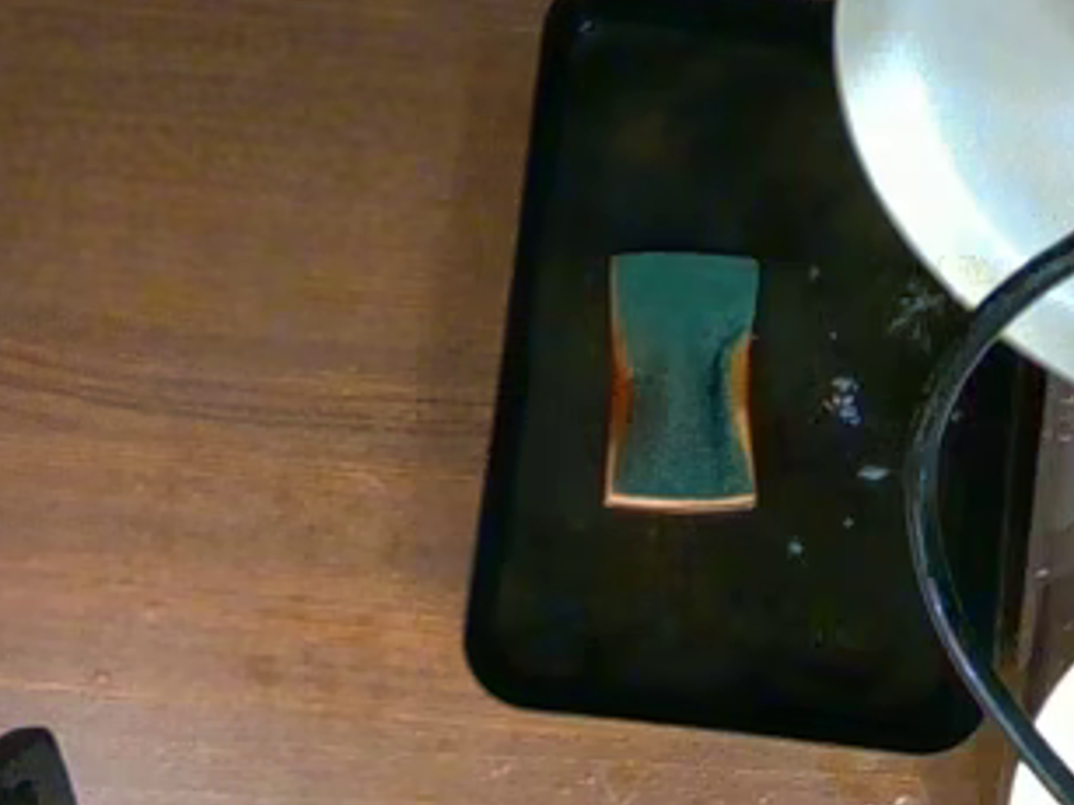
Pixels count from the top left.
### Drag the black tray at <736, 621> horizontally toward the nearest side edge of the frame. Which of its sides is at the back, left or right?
Left.

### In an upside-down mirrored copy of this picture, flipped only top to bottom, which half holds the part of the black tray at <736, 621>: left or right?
Right.

